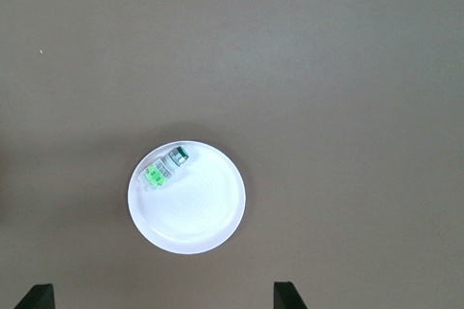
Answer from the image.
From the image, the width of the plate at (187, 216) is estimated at eighteen centimetres.
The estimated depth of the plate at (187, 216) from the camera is sixty centimetres.
